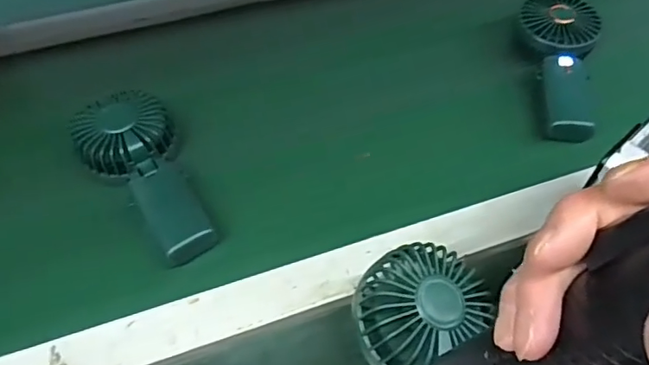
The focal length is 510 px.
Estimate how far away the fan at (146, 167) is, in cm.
43.5
